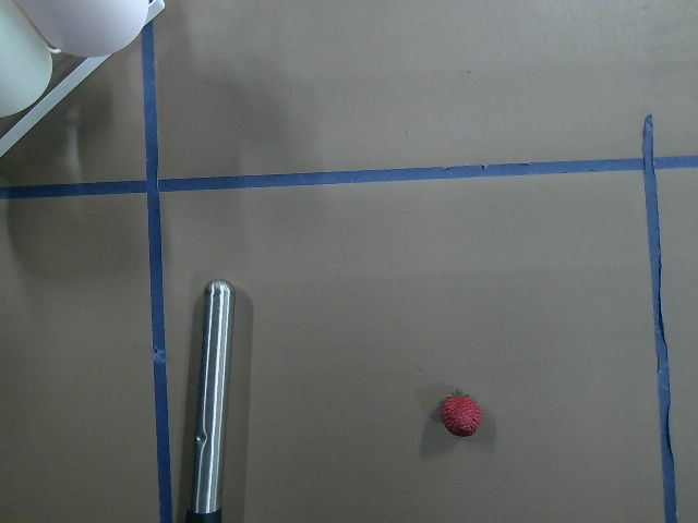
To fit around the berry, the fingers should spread 1.2 inches.
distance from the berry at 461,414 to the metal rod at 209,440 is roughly 7.4 inches
